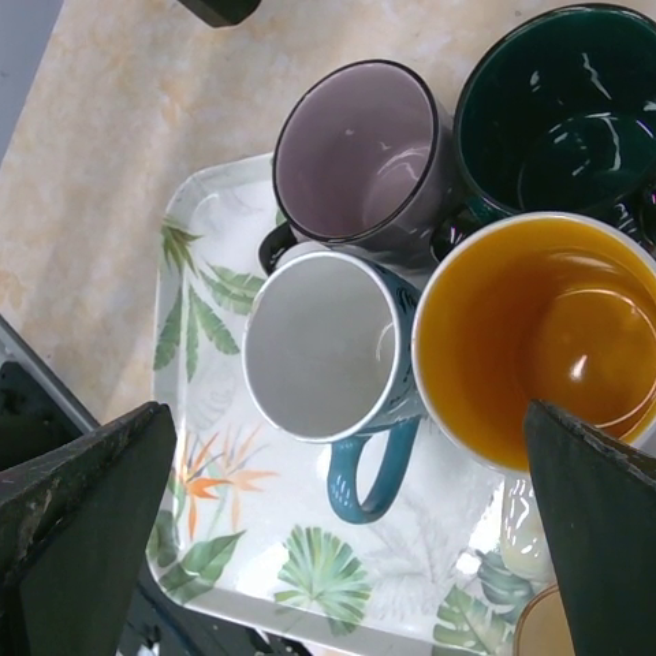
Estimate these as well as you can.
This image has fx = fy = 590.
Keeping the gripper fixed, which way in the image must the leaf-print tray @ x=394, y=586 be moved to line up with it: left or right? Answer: Left
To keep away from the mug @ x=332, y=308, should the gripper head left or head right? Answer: Right
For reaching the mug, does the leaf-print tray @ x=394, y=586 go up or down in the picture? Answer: Up
